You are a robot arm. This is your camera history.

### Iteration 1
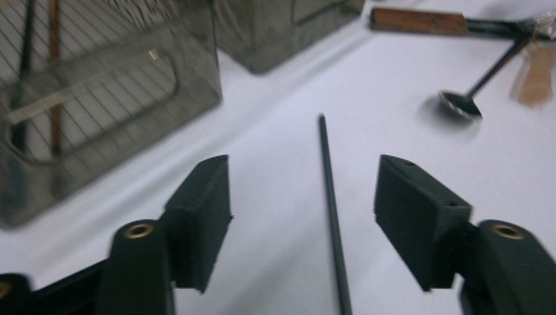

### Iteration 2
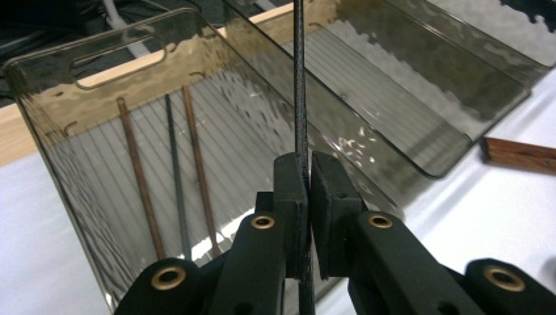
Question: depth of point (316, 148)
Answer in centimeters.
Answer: 21.2 cm

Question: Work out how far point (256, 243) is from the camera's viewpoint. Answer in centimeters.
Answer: 6.4 cm

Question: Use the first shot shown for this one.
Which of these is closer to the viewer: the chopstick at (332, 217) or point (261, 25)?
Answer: the chopstick at (332, 217)

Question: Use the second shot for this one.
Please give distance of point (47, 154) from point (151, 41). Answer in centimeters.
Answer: 15.1 cm

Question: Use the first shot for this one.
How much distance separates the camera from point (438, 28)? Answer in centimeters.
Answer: 27.9 cm

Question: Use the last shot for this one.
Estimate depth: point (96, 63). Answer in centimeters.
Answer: 25.7 cm

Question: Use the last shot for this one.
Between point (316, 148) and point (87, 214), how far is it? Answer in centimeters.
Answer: 15.7 cm

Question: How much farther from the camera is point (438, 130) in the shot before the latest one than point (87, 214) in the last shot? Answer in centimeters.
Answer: 3.9 cm

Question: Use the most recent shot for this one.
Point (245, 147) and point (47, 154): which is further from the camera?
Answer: point (245, 147)

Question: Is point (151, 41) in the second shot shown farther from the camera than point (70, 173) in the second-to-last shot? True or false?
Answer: true

